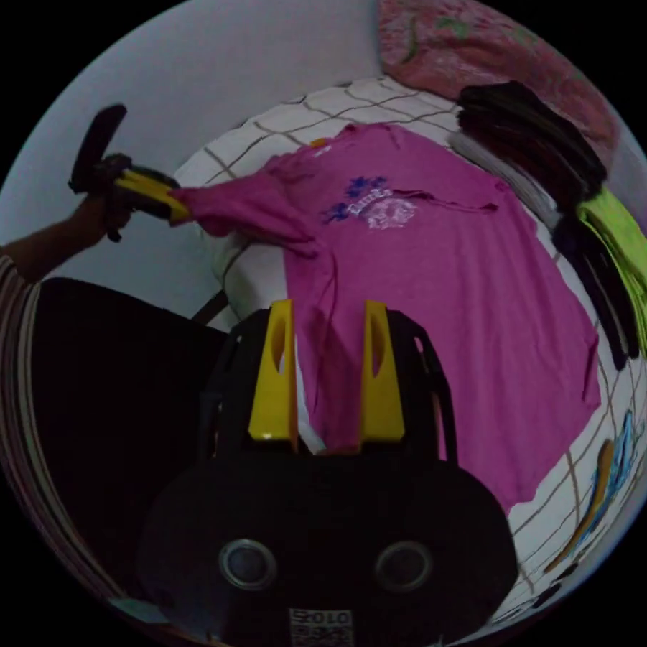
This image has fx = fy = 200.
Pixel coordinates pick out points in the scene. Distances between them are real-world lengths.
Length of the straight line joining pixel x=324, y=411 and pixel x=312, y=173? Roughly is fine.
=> I get 55cm.
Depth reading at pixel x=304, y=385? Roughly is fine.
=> Roughly 32cm.
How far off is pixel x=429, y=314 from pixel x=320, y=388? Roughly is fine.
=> Around 22cm, point to point.
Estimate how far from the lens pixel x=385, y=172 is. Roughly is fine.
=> Depth: 40cm.
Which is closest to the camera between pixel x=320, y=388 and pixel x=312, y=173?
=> Pretty sure it's pixel x=320, y=388.
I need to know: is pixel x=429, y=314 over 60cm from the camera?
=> No.
